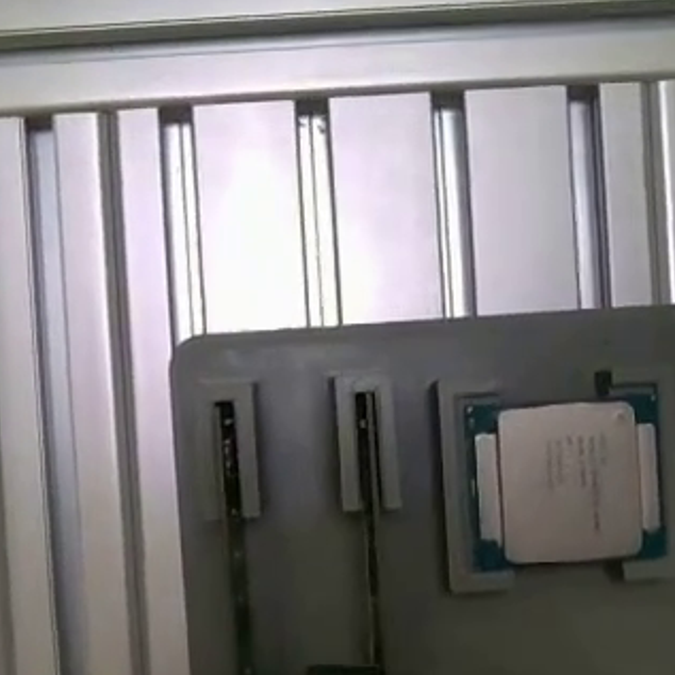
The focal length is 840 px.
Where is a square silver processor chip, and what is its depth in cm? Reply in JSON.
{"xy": [569, 456], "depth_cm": 22.4}
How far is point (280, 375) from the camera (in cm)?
23.8
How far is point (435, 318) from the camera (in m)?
0.239
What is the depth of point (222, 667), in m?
0.240
